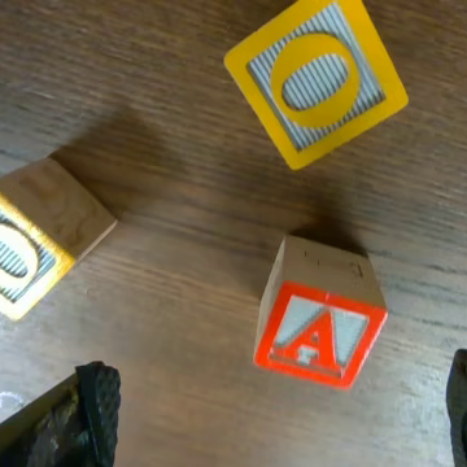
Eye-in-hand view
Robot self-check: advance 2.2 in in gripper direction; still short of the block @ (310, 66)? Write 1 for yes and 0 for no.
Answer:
0
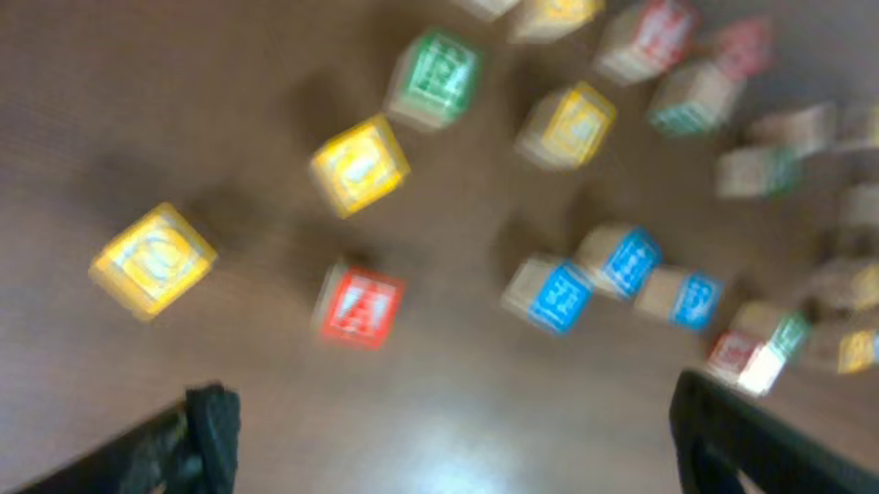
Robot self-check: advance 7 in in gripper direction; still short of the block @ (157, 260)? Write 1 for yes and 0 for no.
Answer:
0
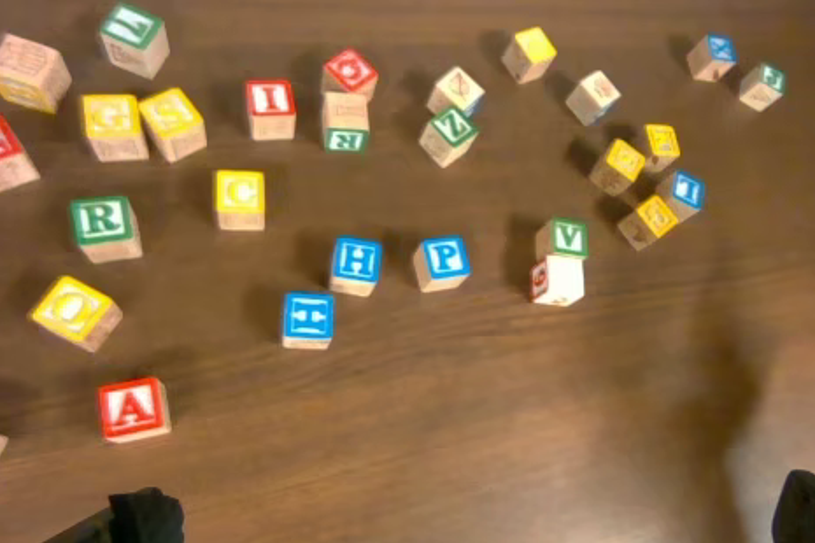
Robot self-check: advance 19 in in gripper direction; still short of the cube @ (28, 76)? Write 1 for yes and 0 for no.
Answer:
0
